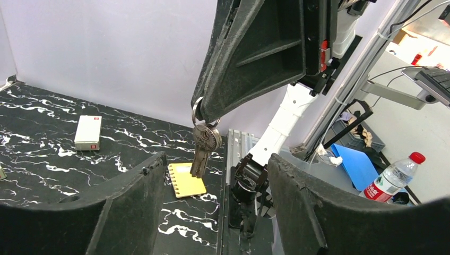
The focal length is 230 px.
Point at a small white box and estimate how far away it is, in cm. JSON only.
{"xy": [87, 132], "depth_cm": 60.8}
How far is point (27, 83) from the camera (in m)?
0.768
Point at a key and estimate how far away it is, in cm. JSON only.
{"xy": [200, 159], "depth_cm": 14.6}
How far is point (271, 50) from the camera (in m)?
0.141
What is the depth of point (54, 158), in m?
0.559
